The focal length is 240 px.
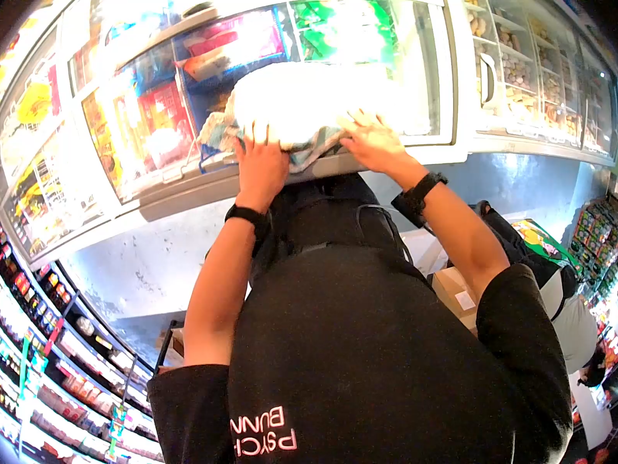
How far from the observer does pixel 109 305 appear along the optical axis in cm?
176.5

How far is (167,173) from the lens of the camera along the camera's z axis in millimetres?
499

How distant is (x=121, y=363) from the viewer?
1885mm

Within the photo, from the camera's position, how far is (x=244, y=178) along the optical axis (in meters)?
0.402

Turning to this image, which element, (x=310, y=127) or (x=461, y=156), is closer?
(x=310, y=127)

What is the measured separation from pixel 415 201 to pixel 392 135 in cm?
13.3

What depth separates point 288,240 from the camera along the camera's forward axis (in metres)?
0.390

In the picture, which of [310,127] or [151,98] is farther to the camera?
[151,98]

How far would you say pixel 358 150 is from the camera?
0.393 m

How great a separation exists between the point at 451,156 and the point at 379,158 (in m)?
0.252

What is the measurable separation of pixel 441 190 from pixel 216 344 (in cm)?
36.1

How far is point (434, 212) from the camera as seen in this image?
1.002 ft

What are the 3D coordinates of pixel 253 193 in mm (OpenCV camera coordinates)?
(-88, -62, 367)

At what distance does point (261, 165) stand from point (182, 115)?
0.419 meters

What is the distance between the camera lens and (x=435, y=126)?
0.451m

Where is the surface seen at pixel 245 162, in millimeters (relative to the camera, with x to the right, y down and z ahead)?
(-114, -127, 408)

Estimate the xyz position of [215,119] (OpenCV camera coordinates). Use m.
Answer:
(-0.175, -0.215, 0.388)

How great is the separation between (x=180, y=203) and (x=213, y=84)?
31.2 cm

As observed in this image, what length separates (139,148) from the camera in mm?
552

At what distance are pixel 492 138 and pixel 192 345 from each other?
84.9cm
